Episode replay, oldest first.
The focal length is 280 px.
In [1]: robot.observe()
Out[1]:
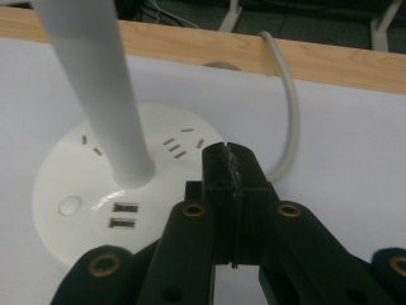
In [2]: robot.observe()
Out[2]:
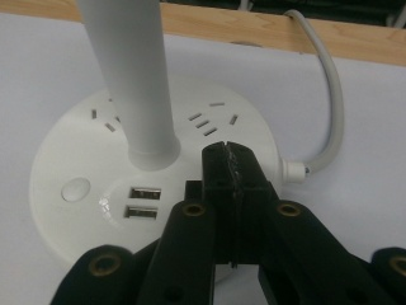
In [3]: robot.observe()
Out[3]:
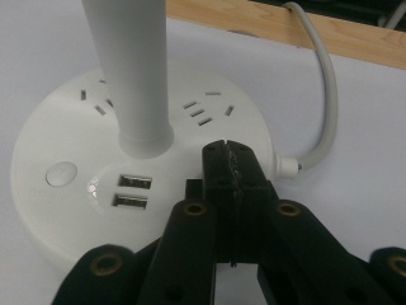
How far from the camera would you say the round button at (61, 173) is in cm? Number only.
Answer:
11.2
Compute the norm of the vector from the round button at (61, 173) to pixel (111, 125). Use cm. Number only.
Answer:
3.0
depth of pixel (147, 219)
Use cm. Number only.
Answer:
10.4
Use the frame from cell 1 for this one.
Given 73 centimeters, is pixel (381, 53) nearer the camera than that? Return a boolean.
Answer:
true
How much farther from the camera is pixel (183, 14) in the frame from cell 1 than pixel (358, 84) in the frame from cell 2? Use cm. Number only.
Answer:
142.6
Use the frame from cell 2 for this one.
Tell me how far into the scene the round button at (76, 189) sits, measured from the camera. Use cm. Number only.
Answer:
11.8
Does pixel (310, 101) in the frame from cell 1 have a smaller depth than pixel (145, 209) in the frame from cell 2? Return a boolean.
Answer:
false
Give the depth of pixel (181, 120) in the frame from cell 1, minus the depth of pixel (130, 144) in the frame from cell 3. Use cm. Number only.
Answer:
6.9
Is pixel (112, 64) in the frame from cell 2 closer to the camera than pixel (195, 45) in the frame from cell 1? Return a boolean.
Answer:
true
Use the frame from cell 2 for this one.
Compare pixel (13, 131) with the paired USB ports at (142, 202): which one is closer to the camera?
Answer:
paired USB ports at (142, 202)
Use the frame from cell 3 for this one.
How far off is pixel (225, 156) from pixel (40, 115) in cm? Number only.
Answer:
9.4
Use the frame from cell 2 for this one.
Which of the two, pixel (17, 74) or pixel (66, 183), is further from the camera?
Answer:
pixel (17, 74)
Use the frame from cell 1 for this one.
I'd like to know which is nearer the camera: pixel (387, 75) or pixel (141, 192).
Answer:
pixel (141, 192)
